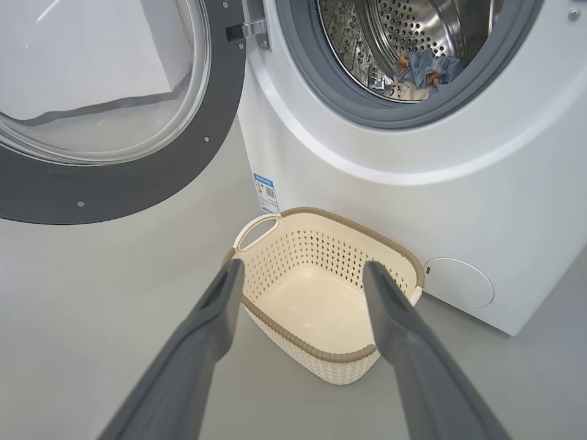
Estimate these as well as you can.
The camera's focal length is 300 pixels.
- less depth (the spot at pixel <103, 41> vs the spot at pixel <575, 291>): spot at pixel <103, 41>
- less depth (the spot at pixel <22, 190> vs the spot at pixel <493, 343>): spot at pixel <22, 190>
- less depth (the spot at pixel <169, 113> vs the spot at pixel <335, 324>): spot at pixel <169, 113>
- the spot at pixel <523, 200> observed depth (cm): 32
